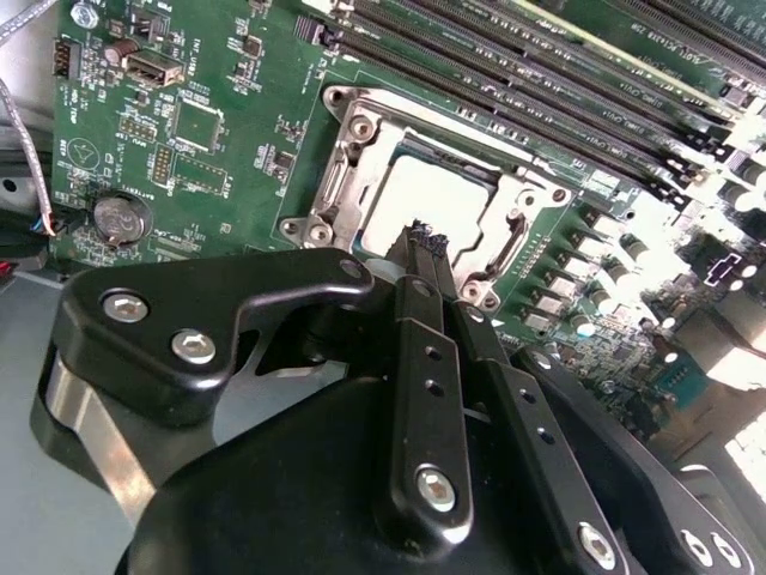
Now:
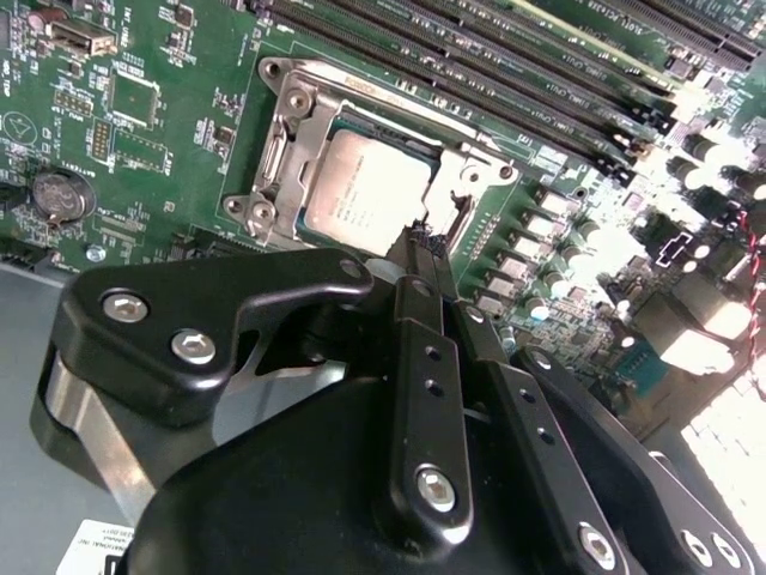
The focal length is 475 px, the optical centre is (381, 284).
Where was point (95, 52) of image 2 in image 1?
[167, 82]
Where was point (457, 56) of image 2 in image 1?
[519, 85]
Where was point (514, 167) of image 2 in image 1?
[567, 190]
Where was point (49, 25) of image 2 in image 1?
[125, 58]
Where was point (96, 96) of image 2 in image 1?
[160, 123]
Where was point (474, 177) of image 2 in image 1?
[529, 201]
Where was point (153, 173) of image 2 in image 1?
[212, 195]
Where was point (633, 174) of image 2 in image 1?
[689, 199]
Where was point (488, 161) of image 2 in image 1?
[543, 184]
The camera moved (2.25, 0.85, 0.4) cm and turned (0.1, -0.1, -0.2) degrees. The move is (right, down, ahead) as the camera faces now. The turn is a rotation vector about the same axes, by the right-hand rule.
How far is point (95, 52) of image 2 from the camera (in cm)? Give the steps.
In image 1: (167, 82)
Lens distortion: small
Corrected for the turn = (167, 82) rotated by (-0.1, 0.1, 0.2) degrees = (169, 82)
Disparity in x = 169 - 95 = 74 px
Pixels from centre = 169 - 381 = -212 px
Depth = (focal length * move right - pixels from centre * move ahead) / disparity = (475 * 2.25 - (-212) * 0.4) / 74 = (1068.75 - (-84.8)) / 74 = 1153.55 / 74 = 15.6 cm
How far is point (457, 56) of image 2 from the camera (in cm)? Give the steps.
In image 1: (519, 85)
Lens distortion: small
Corrected for the turn = (519, 85) rotated by (-0.1, 0.1, 0.2) degrees = (520, 86)
Disparity in x = 520 - 457 = 63 px
Pixels from centre = 520 - 381 = 139 px
Depth = (focal length * move right - pixels from centre * move ahead) / disparity = (475 * 2.25 - 139 * 0.4) / 63 = (1068.75 - 55.6) / 63 = 1013.15 / 63 = 16.1 cm
